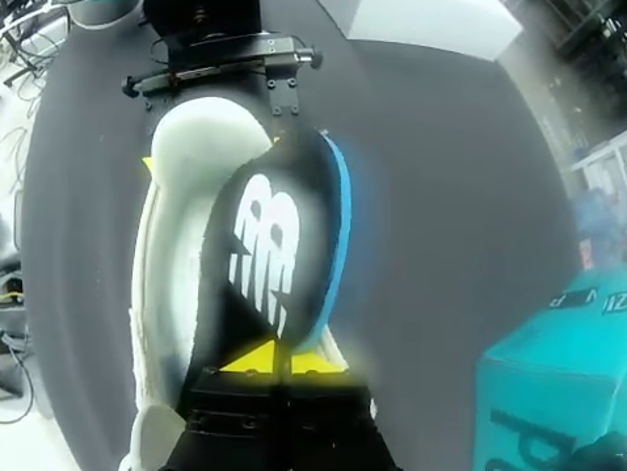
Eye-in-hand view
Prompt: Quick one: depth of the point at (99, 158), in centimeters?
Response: Roughly 18.5 cm from the viewpoint.

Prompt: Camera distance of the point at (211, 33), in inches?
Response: I'd say 5.4 in.

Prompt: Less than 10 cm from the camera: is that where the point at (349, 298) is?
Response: no

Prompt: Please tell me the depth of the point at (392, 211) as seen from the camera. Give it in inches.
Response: 8.8 in or so.

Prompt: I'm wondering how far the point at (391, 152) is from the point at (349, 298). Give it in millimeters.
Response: Roughly 133 mm.

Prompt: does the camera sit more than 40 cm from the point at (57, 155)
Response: no

